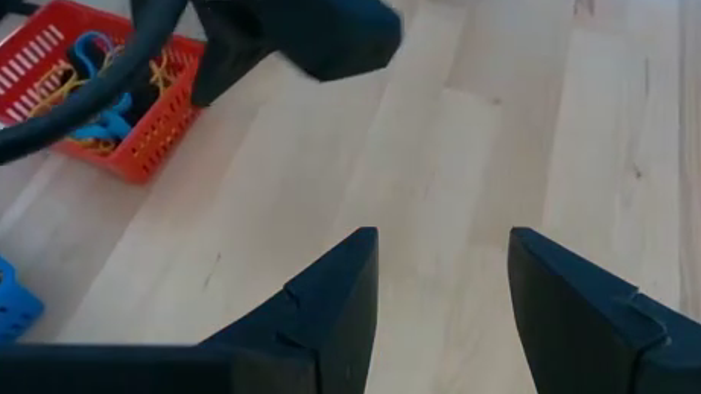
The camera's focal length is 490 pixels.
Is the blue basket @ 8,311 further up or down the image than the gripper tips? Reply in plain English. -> In the image, the blue basket @ 8,311 appears further down.
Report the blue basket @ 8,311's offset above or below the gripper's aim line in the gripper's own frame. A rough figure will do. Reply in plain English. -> It's 12 centimetres down.
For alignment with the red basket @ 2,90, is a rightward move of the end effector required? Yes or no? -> No.
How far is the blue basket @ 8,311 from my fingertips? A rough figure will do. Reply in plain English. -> Around 30 centimetres, I'd say.
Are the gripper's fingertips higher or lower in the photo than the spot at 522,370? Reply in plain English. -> In the photo, the gripper's fingertips appear higher than the spot at 522,370.
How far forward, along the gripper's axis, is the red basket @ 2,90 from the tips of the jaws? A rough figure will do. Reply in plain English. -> The red basket @ 2,90 is 28 centimetres ahead.
